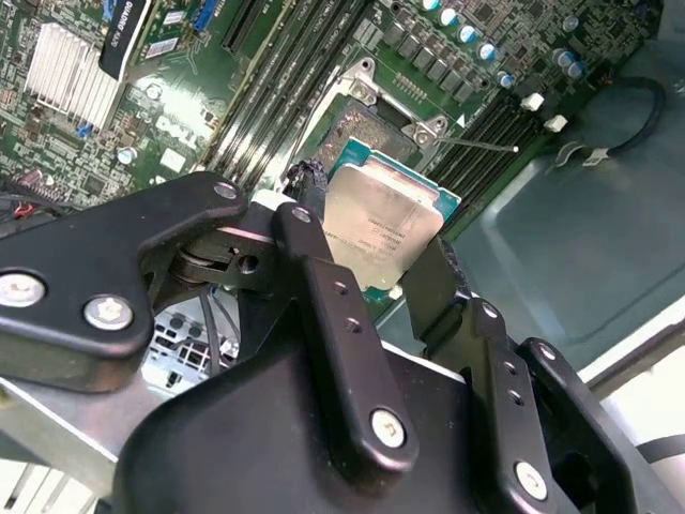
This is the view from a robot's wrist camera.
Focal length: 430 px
range to pixel column 537, row 117: 240 mm
depth at pixel column 291, row 384: 72 mm
estimated depth of pixel column 575, row 144: 243 mm
closest to lens, pixel column 683, row 139 or pixel column 651, row 412: Pixel column 683, row 139
closest between pixel column 440, row 475 and pixel column 340, row 49: Pixel column 440, row 475
Distance (pixel column 340, row 49, pixel column 651, row 412): 343 mm
